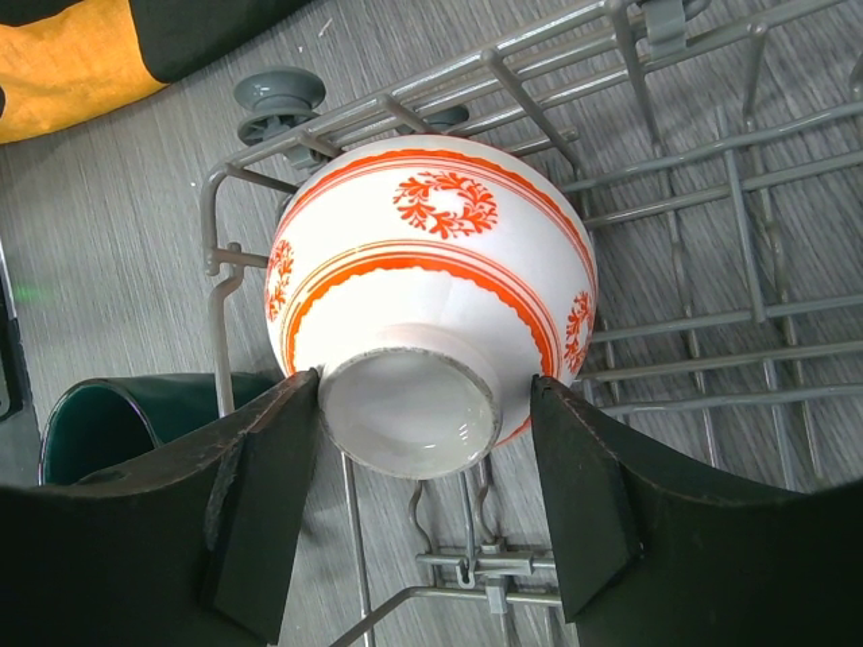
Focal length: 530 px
Operator: As seen in the frame, on which horizontal side of the dish rack at x=622, y=41 are the fingertips?
Robot: left
Operator: To get the bowl at x=433, y=268 over to the dish rack at x=622, y=41, would it have to go right or left in the image?
Robot: right
Operator: For reaching the dish rack at x=622, y=41, does the bowl at x=433, y=268 go up or down in the picture?
Robot: up
